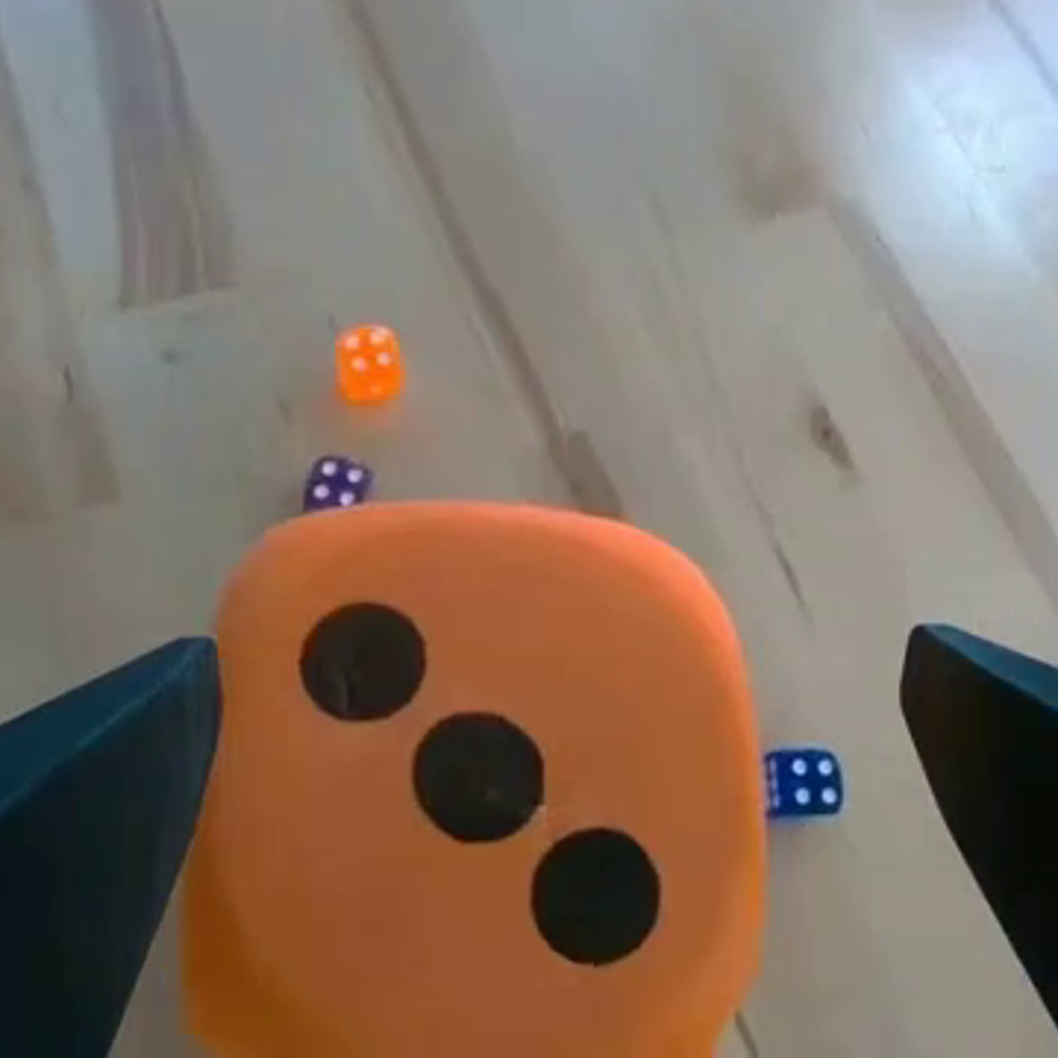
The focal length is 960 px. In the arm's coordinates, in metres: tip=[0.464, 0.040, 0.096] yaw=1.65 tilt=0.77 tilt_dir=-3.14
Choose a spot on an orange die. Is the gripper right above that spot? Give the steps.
Orange die: pixel (498, 771)
Spot straight below the gripper: (559, 726)
Gap right in the image: about -0.009 m
Gap up in the image: about -0.006 m
Image right, in the arm's axes = (cos(yaw), sin(yaw)) = (cos(1.65), sin(1.65)) = (-0.079, 0.997)
Image up, in the arm's axes = (-sin(yaw), cos(yaw)) = (-0.997, -0.079)
Move = gap right * image right + gap up * image up = -0.009 * (-0.079, 0.997) + (-0.006) * (-0.997, -0.079) = (0.007, -0.008) m
Target = tip + move = (0.464, 0.040) + (0.007, -0.008) = (0.471, 0.032) m
Distance to move = sqrt(0.007^2 + (-0.008)^2) = 0.011 m
Lined up (within 0.02 m)? 0.011 < 0.02, so yes
